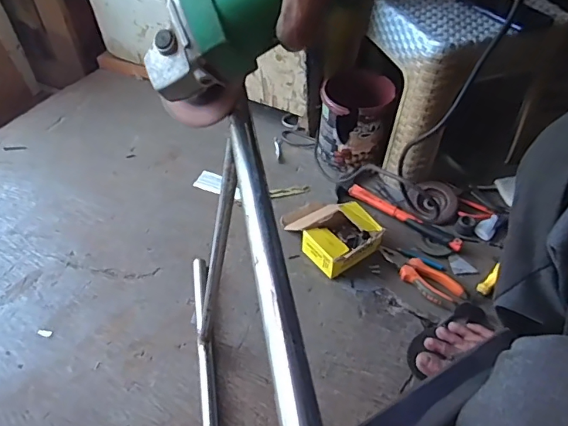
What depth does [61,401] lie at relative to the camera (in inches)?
25.97

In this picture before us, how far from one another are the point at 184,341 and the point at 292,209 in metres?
0.323

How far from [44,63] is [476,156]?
1243 mm

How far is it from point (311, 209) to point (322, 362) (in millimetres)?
298

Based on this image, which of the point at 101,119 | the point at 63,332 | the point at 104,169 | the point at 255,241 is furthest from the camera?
the point at 101,119

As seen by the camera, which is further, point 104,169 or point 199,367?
point 104,169

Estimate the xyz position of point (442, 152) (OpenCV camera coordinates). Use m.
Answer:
(0.324, -0.122, 0.961)

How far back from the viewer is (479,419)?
25.0 centimetres

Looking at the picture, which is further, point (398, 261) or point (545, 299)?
point (398, 261)

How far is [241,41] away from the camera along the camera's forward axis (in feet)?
1.104

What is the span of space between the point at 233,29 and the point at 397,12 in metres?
0.583

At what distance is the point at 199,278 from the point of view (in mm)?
773

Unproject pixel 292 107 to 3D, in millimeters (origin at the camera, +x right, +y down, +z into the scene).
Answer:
(19, -225, 1009)

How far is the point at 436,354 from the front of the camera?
26.68 inches

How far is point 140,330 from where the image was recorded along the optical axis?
28.81 inches

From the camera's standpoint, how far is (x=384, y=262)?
0.802m

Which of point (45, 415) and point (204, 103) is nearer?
point (204, 103)

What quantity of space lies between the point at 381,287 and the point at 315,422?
0.560 meters

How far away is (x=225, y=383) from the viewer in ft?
2.185

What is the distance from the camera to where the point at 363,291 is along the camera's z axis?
2.547ft

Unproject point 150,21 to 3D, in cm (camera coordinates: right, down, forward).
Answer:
(-30.3, -43.3, 106.9)

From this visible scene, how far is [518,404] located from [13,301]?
2.587 feet

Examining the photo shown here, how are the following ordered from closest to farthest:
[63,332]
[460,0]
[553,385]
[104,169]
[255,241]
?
[553,385] < [255,241] < [63,332] < [460,0] < [104,169]
